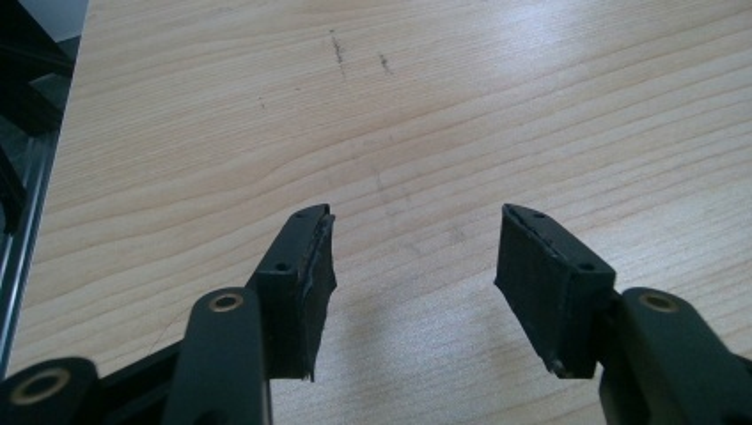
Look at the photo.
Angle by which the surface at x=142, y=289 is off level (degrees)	0 deg
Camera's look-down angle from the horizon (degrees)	59 deg
